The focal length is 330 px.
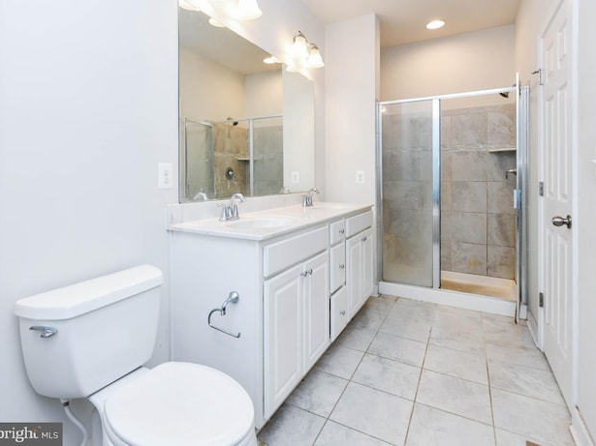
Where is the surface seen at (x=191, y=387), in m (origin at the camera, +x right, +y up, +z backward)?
(-0.32, -0.49, -0.99)

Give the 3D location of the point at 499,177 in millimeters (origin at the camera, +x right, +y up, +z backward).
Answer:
(1924, 436, -3151)

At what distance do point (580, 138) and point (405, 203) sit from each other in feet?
5.34

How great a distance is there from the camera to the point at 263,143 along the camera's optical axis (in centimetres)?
217

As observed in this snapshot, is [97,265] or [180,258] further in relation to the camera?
[180,258]

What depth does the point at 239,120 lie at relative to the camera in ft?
6.47

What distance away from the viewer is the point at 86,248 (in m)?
1.19

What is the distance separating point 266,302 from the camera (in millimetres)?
1277

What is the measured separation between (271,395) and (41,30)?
150cm

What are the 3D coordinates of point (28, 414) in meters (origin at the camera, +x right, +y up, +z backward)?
(-0.85, -0.61, -1.06)

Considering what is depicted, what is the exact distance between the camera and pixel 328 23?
116 inches

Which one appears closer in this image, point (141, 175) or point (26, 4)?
point (26, 4)

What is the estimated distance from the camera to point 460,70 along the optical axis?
3302 millimetres

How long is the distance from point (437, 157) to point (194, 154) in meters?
2.03

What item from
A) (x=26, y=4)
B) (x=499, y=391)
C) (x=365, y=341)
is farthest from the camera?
(x=365, y=341)

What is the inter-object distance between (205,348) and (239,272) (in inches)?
15.4

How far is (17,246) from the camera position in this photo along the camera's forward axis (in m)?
1.01

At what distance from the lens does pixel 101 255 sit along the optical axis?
1.24 meters

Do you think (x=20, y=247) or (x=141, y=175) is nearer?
(x=20, y=247)

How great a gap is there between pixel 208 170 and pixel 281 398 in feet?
3.74

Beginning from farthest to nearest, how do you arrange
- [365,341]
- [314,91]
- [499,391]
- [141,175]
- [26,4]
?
[314,91], [365,341], [499,391], [141,175], [26,4]

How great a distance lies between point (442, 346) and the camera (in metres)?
2.09

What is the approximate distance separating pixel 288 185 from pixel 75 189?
1.50m
